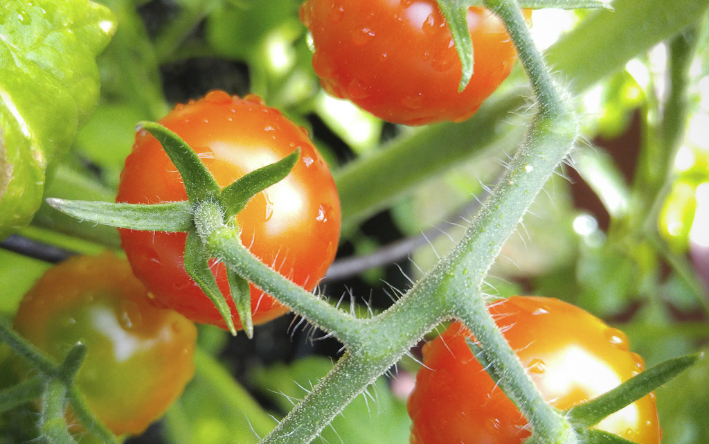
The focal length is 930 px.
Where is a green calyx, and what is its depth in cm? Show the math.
Location: (187, 213)
Edges: (49, 199), (246, 282)
Span in pixels = √((246 - 49)² + (282 - 199)²) = 214 px
Real span ≈ 2.1 cm
Distance from the camera = focal length · real span / span in pixels = 930 · 2.1 / 214 = 9.1 cm
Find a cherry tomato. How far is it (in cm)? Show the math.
Location: (262, 223)
Edges: (127, 156), (336, 246)
Span in pixels = √((336 - 127)² + (246 - 156)²) = 228 px
Real span ≈ 2.6 cm
Distance from the camera = focal length · real span / span in pixels = 930 · 2.6 / 228 = 10.6 cm
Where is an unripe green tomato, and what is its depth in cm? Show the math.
Location: (111, 339)
Edges: (48, 271), (172, 403)
Span in pixels = √((172 - 48)² + (403 - 271)²) = 181 px
Real span ≈ 2.4 cm
Distance from the camera = focal length · real span / span in pixels = 930 · 2.4 / 181 = 12.3 cm
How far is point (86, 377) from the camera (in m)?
0.124
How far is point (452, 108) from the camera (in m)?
0.110
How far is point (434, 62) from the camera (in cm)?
10.5
